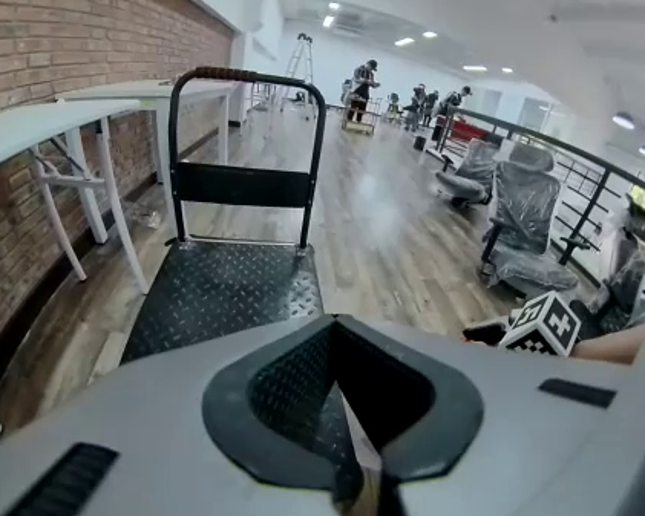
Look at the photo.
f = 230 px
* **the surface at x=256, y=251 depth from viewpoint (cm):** 94.2
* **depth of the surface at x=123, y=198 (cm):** 114.8
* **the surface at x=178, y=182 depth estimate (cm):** 69.1
